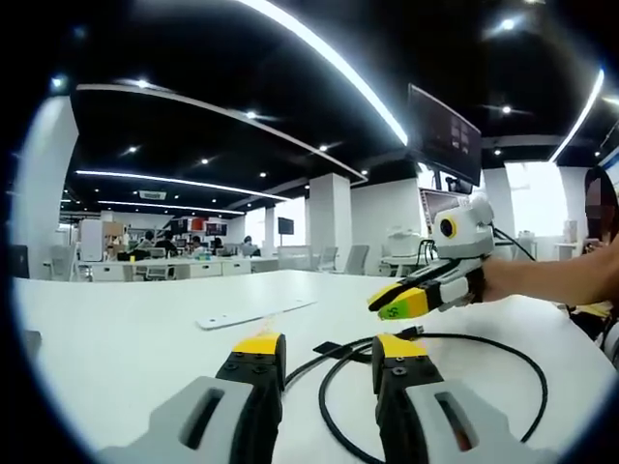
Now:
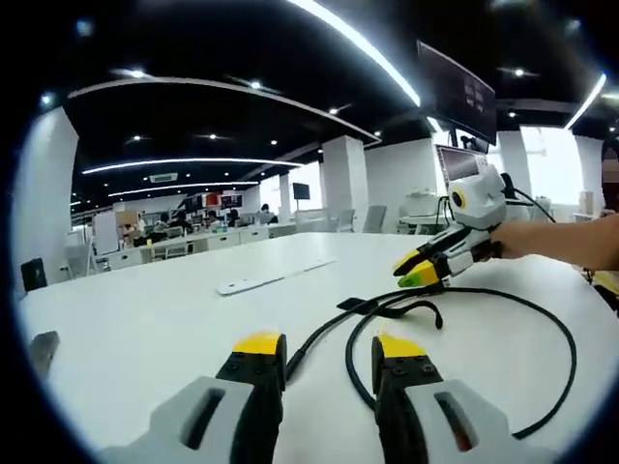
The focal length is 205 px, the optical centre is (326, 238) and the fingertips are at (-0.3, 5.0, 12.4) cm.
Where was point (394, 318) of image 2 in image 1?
[366, 363]
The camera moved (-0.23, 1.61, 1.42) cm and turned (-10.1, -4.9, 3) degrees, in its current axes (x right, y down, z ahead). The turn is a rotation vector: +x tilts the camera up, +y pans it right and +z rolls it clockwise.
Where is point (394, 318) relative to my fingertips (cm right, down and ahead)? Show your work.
Same point in image 1: (366, 363)
Lens distortion: too large to triangulate
Depth by eye ≈ 20.7 cm
Right of the camera ≈ 7.6 cm
Down from the camera ≈ 8.9 cm
From the fingertips = (right, down, depth) - fingertips = (7.6, 8.9, 20.7) - (-0.3, 5.0, 12.4) = (7.9, 3.9, 8.3) cm
Between the fingers? no
